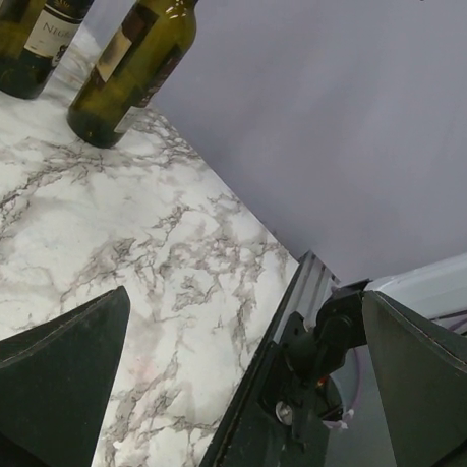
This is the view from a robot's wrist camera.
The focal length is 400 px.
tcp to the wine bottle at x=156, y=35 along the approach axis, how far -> Around 39.1 centimeters forward.
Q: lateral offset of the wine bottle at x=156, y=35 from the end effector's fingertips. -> Something like 11.3 centimeters to the left.
